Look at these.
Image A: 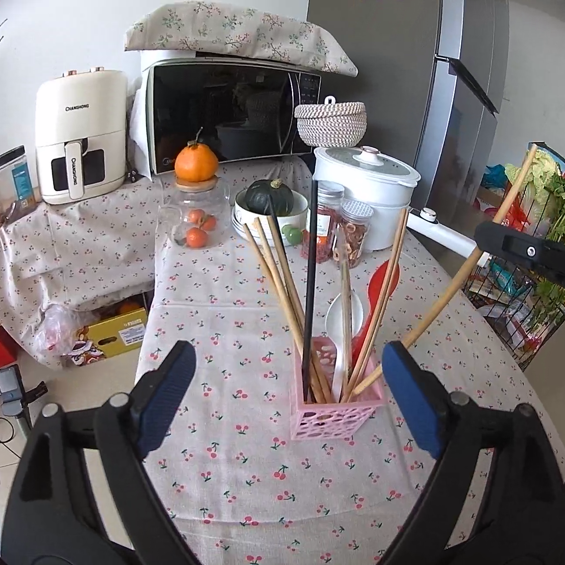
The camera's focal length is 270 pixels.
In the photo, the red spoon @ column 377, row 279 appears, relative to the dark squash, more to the right.
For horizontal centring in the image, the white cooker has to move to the left.
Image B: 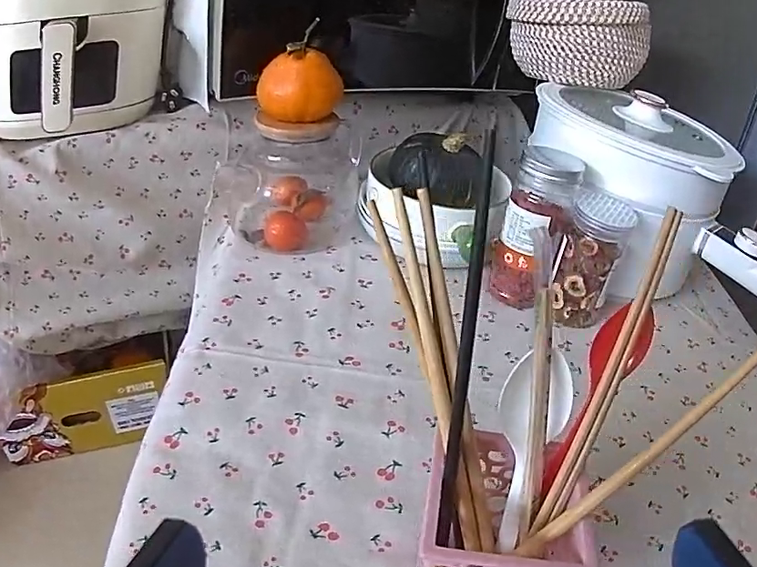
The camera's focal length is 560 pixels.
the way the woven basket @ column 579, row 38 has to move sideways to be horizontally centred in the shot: left.
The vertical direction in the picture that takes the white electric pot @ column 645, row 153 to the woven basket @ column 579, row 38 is up.
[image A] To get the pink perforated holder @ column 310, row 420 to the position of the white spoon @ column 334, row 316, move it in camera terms 0.022 m right, 0.093 m up and 0.025 m forward.
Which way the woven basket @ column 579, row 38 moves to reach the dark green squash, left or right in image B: left.
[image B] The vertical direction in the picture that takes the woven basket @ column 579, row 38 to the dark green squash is down.
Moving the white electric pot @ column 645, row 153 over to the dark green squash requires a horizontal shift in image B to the left.
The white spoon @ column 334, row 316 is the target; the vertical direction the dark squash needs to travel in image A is down.
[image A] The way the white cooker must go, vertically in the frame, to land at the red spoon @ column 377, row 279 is down.
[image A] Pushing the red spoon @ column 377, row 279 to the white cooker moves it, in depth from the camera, farther
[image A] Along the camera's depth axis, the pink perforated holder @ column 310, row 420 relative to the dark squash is closer.
